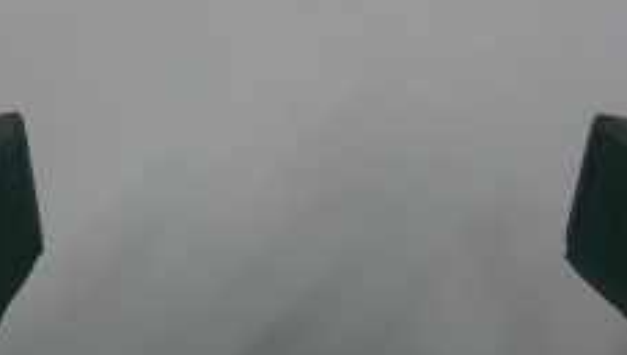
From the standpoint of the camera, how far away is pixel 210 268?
13.7 centimetres

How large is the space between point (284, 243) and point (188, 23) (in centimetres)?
8.4

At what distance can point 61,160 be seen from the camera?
0.16 m

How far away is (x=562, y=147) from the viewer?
0.493ft

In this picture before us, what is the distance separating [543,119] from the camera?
0.509 ft

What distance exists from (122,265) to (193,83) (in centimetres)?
5.8

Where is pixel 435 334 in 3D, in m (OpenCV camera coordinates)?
(0.025, 0.032, 0.126)

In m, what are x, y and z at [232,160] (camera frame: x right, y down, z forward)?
(-0.021, -0.004, 0.154)

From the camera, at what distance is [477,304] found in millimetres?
130

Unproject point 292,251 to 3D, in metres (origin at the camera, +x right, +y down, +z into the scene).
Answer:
(-0.005, 0.017, 0.139)

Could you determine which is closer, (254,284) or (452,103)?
(254,284)

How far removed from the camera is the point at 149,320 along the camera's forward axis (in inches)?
5.15

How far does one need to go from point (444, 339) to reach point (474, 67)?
0.253 feet

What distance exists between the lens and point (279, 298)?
0.13 meters

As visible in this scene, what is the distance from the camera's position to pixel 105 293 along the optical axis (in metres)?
0.14

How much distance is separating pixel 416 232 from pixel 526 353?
3.4 centimetres

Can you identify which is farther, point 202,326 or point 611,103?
point 611,103

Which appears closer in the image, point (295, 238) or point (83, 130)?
point (295, 238)

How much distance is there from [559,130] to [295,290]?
77 millimetres

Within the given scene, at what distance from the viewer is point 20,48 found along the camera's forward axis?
18.3 centimetres

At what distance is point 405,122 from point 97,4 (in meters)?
0.11
